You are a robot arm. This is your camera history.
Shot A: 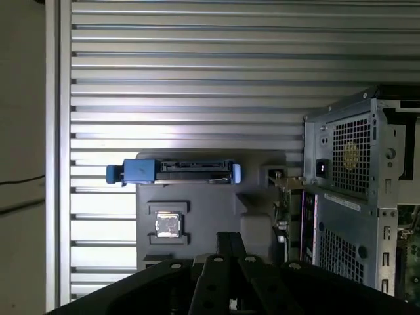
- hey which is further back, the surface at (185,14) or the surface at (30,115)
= surface at (30,115)
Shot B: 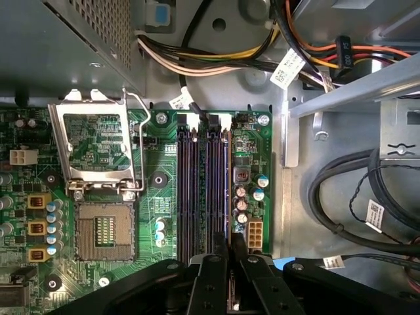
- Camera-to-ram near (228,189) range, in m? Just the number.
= 0.173
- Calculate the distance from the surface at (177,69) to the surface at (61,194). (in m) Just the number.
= 0.118
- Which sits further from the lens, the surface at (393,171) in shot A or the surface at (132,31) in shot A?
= surface at (132,31) in shot A
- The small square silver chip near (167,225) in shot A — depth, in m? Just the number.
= 0.360
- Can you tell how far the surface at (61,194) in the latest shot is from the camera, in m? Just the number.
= 0.180
